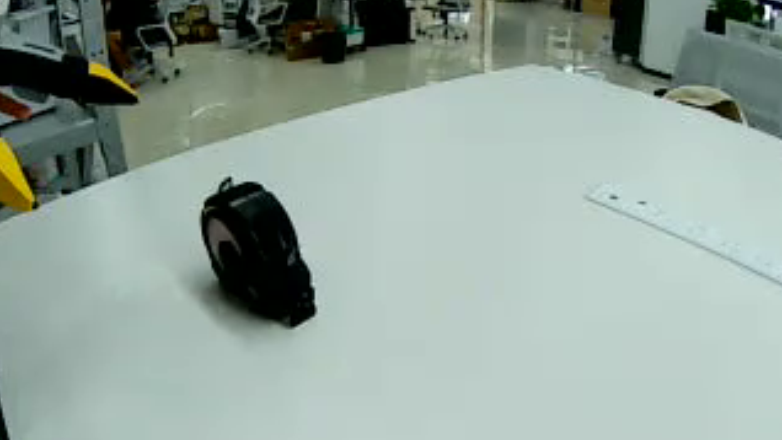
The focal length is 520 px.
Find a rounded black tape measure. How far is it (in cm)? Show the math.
Pixel: (252, 239)
Edge pixels: (228, 178), (278, 317)
Span in pixels = sqrt((278 - 228)^2 + (317 - 178)^2) = 148 px
True span ≈ 11.0 cm
Depth = focal length * true span / span in pixels = 520 * 11.0 / 148 = 38.6 cm
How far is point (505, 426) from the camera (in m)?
0.29
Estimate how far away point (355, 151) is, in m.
0.67
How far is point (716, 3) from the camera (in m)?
2.72
